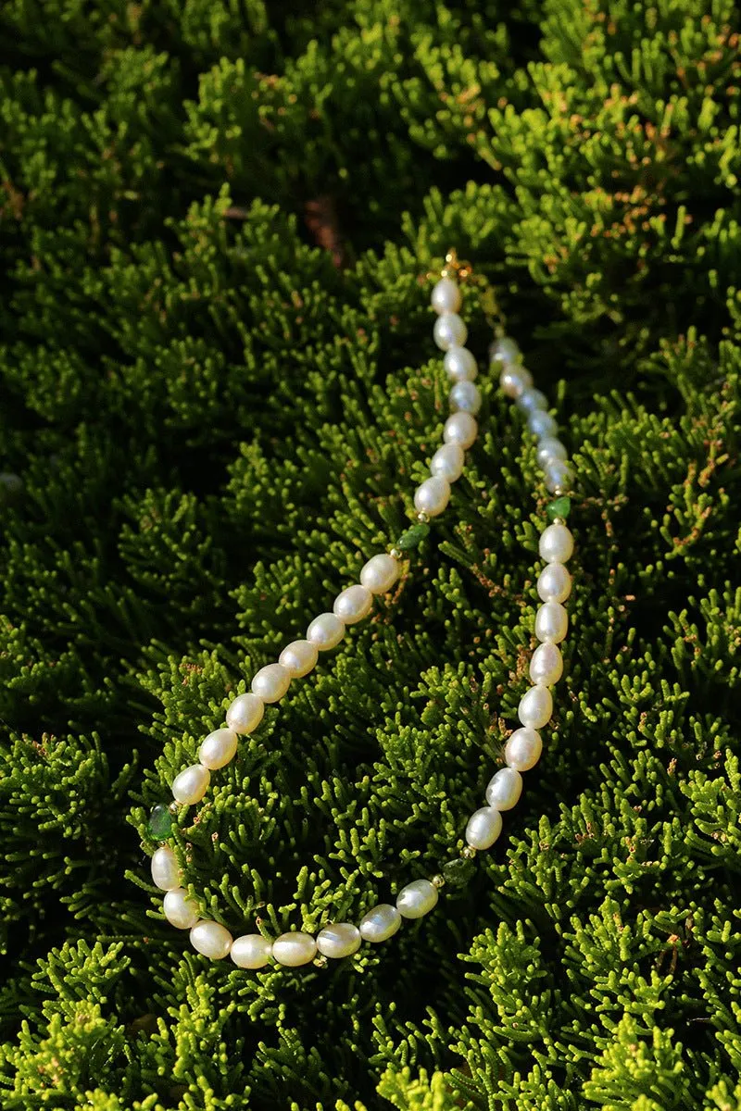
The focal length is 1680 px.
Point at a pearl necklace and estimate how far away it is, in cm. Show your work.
Location: (354, 612)
Endpoints: (254, 967), (520, 356)
Span in the image = sqrt((520 - 254)^2 + (967 - 356)^2) = 666 px
Real span ≈ 14.5 cm
Distance = focal length * real span / span in the image = 1680 * 14.5 / 666 = 36.6 cm
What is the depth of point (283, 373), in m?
0.420
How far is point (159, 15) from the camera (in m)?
0.471
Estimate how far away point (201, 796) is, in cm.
35.1
